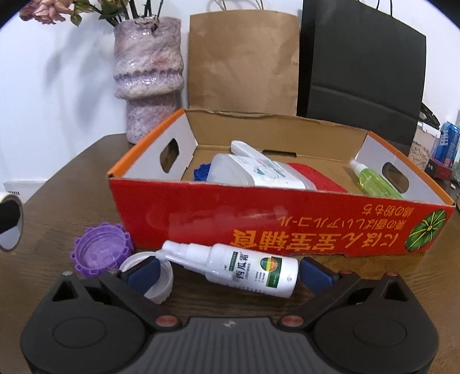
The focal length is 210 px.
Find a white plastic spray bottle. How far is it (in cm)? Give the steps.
Position in the image: (227, 265)
Edge pixels: (222, 284), (230, 245)
Size in the image = sqrt((230 - 222)^2 + (284 - 245)^2) = 40 px
Actual size ≈ 2.7 cm
Depth = focal length * actual size / size in the image = 210 * 2.7 / 40 = 14.2 cm
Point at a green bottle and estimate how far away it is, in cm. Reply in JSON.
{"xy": [373, 183], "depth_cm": 24.8}
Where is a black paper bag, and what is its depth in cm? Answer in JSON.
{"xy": [361, 60], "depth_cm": 25.0}
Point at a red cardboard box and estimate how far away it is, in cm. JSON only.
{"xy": [160, 205], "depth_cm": 14.0}
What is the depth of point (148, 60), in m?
0.266
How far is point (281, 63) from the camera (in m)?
0.306
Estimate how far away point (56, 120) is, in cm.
43.8
